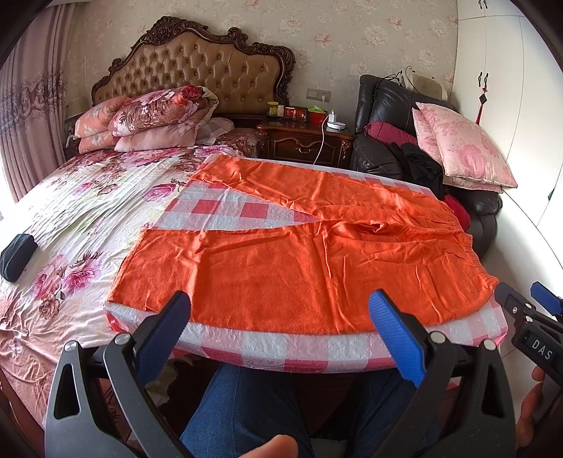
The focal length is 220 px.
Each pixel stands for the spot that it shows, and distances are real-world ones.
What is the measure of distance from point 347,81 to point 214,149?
108.4cm

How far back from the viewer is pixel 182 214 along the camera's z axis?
17.45 inches

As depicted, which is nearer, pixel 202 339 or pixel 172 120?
pixel 202 339

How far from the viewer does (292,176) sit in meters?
0.60

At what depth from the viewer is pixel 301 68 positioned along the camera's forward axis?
49.11 inches

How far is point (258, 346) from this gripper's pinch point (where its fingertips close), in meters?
0.17

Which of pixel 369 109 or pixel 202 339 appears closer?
pixel 202 339

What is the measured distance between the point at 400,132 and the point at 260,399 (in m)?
1.31

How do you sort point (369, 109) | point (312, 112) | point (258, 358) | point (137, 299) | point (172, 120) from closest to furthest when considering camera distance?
point (258, 358) < point (137, 299) < point (172, 120) < point (369, 109) < point (312, 112)

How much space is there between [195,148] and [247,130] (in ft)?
1.55

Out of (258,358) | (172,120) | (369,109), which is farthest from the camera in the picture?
(369,109)

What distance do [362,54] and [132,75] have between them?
194.5 cm

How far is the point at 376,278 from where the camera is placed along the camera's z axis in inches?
13.29

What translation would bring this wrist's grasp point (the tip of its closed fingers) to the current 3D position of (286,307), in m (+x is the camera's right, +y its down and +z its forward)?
(0.009, 0.073, 0.163)

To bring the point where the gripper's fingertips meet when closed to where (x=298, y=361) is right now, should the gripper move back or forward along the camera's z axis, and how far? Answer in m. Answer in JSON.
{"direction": "forward", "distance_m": 0.107}

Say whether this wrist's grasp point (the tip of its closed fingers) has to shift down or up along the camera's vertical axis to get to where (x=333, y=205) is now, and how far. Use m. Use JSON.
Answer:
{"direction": "up", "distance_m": 0.095}

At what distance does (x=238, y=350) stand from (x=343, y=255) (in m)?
0.24

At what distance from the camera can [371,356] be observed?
0.24 m

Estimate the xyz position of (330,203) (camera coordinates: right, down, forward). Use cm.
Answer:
(11.9, -6.6, 50.2)

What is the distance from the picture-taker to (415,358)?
0.202ft

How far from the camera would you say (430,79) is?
3.096 ft

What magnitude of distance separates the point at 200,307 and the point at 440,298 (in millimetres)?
408

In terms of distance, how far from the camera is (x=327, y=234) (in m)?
0.41

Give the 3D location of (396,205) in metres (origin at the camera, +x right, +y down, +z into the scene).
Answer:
(0.309, -0.069, 0.515)

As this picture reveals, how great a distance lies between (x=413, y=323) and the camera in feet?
0.25

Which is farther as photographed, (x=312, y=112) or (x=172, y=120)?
(x=312, y=112)

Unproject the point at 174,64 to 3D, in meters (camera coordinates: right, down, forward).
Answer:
(-0.855, -1.349, 1.197)
